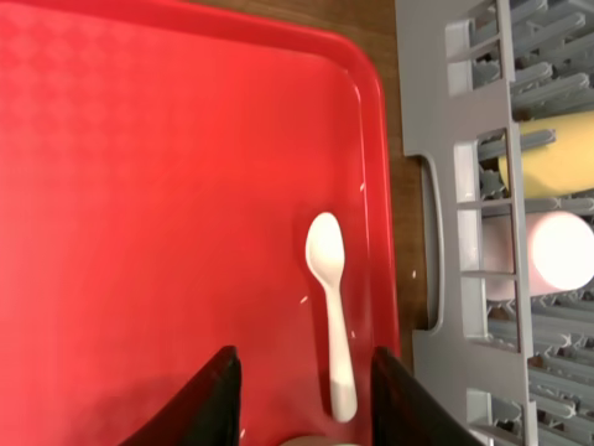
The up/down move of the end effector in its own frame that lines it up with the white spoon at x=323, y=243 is 7 cm down.
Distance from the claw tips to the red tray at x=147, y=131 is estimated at 21 cm.
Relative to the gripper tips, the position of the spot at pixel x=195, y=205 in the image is higher.
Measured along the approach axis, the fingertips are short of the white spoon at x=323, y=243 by 19 cm.
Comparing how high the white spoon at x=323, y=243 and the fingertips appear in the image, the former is higher.
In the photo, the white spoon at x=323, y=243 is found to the right of the gripper.
